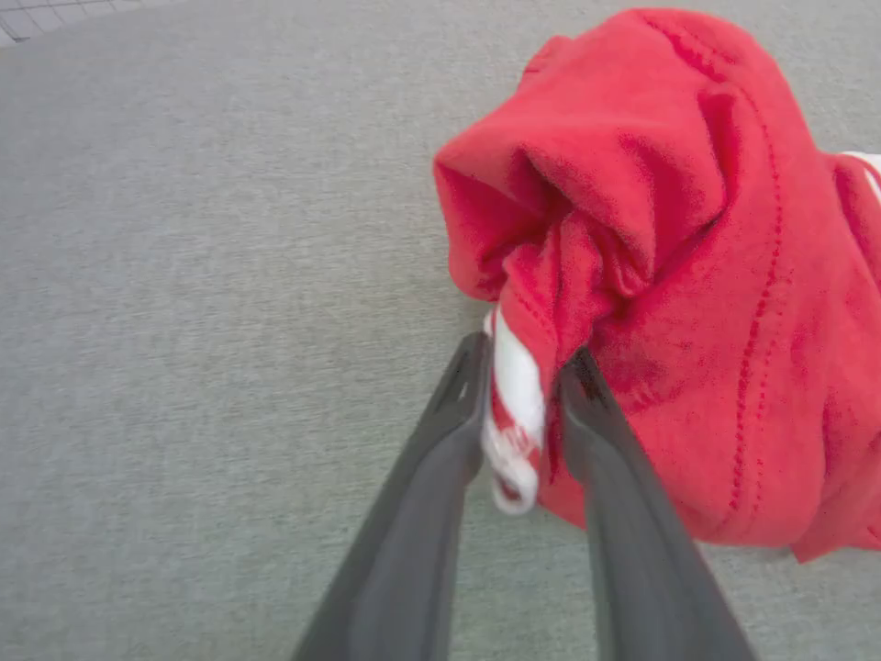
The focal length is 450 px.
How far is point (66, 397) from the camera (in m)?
0.157
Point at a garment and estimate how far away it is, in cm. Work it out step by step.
Position in the image: (827, 304)
Opposite edges: (720, 542), (790, 95)
Size in the image = sqrt((790 - 720)^2 + (542 - 95)^2) = 452 px
True size: about 10.6 cm
Depth = focal length * true size / size in the image = 450 * 10.6 / 452 = 10.6 cm
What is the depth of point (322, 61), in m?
0.241
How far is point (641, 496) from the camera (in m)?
0.065
